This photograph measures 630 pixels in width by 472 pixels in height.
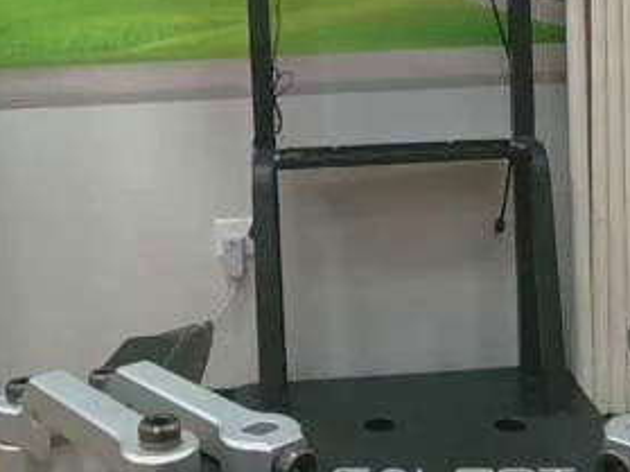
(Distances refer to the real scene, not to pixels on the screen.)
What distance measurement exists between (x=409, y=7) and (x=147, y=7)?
54.7 centimetres

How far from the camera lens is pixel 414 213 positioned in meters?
1.893

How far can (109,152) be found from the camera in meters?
1.902

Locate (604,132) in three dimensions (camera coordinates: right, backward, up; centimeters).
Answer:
(56.8, -169.2, 20.4)

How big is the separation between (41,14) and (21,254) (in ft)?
1.680

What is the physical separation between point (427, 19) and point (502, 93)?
0.733ft

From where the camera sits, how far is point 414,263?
191.5 centimetres

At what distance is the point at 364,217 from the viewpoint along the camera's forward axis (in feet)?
6.233

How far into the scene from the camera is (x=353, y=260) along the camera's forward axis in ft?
6.298

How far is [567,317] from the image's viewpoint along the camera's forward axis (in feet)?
6.165

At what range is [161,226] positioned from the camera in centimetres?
192.8

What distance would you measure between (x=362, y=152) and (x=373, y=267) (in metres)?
0.350

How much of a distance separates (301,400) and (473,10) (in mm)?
873

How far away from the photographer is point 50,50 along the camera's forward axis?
1864 millimetres

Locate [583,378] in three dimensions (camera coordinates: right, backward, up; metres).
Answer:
(0.544, -1.790, -0.285)

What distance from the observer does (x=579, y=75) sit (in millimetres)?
1686

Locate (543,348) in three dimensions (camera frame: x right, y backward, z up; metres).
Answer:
(0.423, -1.640, -0.207)

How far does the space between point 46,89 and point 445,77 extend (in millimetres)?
841
